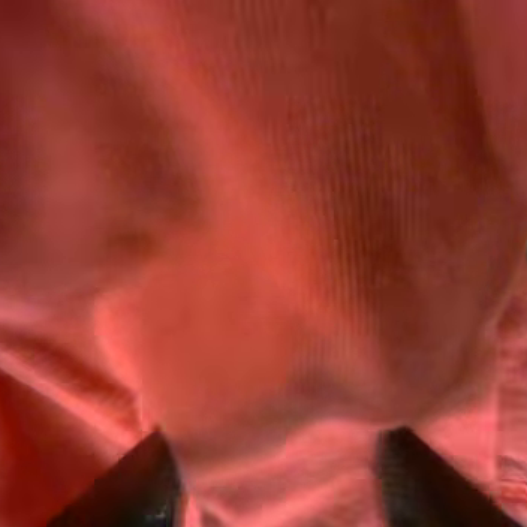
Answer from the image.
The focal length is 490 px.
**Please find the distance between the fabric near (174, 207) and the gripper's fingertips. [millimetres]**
50

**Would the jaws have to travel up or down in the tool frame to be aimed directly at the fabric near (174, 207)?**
up

